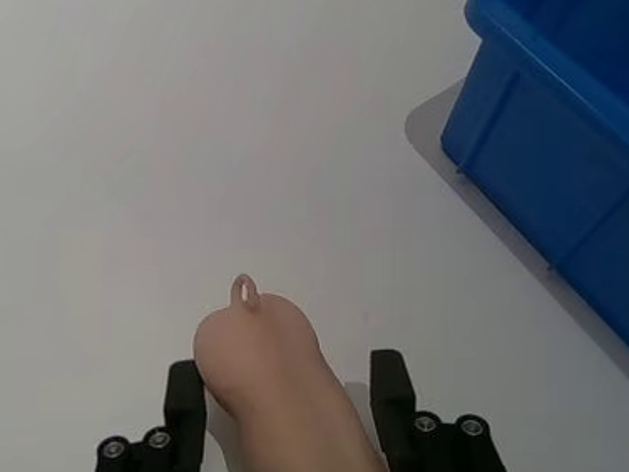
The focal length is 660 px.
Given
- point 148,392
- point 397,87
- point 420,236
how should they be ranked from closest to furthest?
point 148,392 → point 420,236 → point 397,87

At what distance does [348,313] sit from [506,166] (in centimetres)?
7.4

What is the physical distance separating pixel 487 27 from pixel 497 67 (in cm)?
1.8

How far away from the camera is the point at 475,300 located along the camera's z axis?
0.224 m

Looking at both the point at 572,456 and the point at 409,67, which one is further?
the point at 409,67

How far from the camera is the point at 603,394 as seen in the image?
21.6 centimetres

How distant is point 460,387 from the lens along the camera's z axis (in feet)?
0.682

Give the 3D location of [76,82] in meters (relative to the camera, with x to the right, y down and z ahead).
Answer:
(-0.091, -0.058, 0.240)

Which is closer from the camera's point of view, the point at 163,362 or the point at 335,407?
the point at 335,407

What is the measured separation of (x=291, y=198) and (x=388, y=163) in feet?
0.134

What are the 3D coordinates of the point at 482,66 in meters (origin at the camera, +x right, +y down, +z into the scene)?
(0.054, -0.054, 0.211)

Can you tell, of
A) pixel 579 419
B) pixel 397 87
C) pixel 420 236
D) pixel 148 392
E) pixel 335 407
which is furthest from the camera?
pixel 397 87

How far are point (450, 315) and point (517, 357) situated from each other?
0.077 ft

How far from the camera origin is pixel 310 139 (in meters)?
0.245

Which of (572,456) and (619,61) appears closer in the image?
(572,456)

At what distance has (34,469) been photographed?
17.5 centimetres

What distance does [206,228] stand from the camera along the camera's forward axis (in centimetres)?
21.9

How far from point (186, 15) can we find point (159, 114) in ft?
0.182

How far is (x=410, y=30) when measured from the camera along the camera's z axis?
28.4 centimetres

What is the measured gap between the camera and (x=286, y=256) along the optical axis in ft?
0.717

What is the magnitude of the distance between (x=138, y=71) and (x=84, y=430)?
135 millimetres

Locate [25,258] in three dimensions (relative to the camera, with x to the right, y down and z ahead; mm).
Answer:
(-91, 7, 202)

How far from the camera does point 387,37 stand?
27.9 cm
